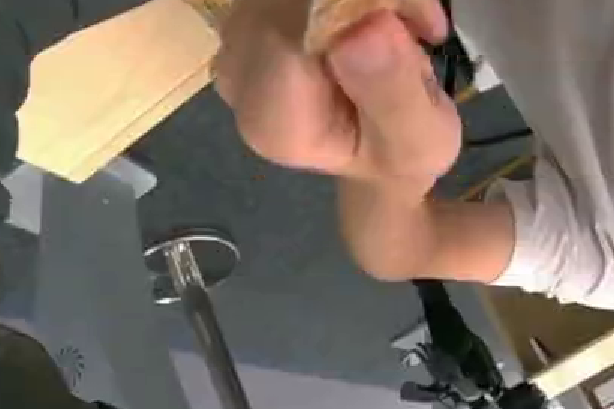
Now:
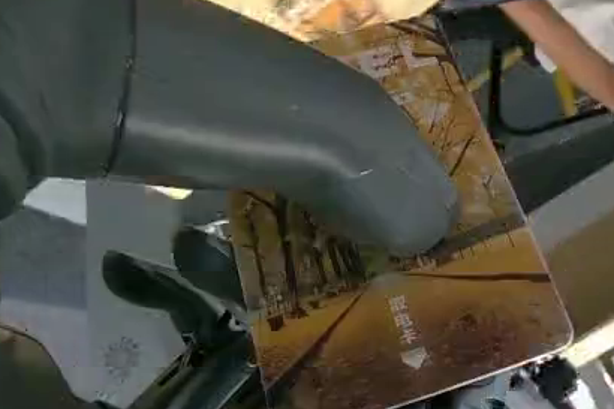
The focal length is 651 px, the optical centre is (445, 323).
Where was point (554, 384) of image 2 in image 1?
out of view
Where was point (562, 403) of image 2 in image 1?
out of view
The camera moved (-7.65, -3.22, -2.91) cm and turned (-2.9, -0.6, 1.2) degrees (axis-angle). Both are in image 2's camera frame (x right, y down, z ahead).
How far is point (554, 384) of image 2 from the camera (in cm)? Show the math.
Match in image 1: out of view, so can't triangulate
Depth ≈ 192.6 cm
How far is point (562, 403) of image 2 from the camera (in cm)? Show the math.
Match in image 1: out of view, so can't triangulate
Depth ≈ 183.2 cm
